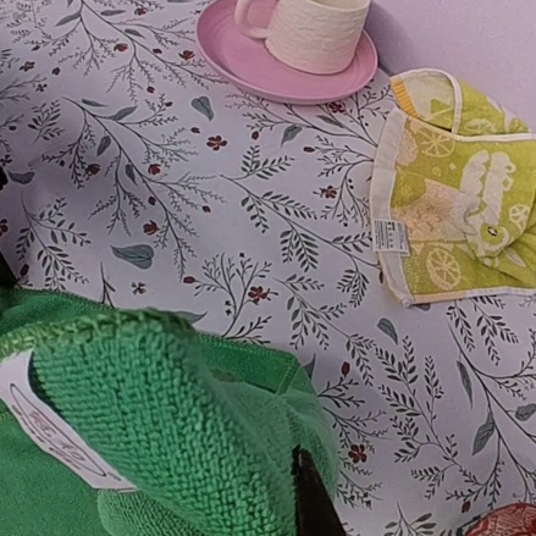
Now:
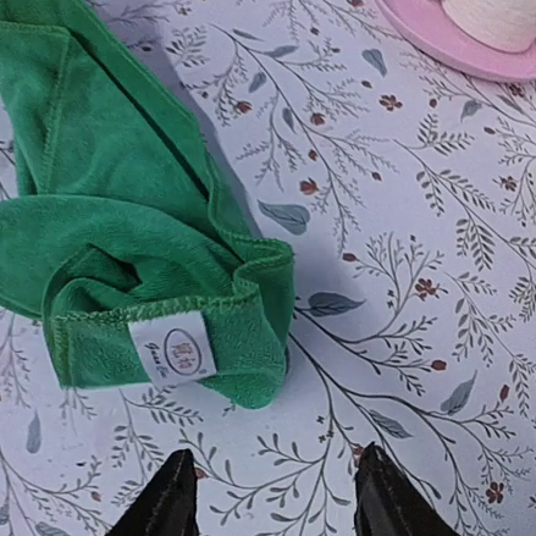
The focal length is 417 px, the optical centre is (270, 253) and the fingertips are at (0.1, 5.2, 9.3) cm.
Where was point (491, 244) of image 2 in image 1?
[314, 247]
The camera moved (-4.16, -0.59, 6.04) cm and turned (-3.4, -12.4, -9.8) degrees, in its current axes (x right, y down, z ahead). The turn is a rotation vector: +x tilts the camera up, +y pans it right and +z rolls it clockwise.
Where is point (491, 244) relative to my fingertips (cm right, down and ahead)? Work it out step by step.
Same point in image 1: (314, 247)
Lens distortion: too large to triangulate
Depth: about 25.3 cm
Right of the camera: about 14.8 cm
Down from the camera: about -0.6 cm
From the fingertips = (right, down, depth) - fingertips = (14.8, -0.6, 25.3) - (0.1, 5.2, 9.3) = (14.7, -5.8, 16.0) cm
Between the fingers? no
